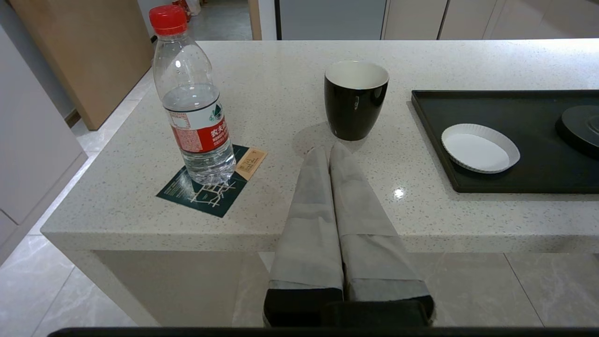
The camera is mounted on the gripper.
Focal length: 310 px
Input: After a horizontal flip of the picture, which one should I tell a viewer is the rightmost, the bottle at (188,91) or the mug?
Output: The bottle.
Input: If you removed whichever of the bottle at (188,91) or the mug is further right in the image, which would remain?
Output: The bottle.
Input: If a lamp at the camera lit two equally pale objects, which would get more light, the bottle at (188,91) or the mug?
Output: The bottle.
